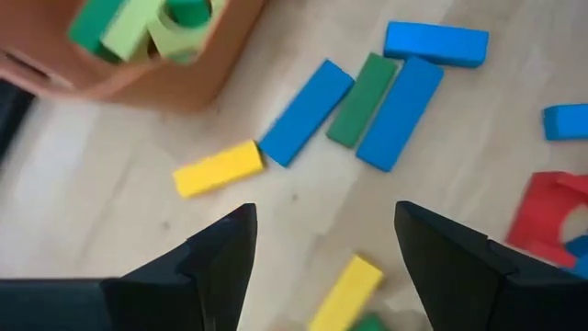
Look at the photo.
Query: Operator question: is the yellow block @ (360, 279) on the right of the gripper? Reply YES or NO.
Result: YES
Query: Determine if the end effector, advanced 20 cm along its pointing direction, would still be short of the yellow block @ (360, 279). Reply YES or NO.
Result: NO
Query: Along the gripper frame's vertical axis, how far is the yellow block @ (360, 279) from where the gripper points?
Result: 10.3 cm down
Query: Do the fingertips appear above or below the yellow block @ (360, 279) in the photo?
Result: above
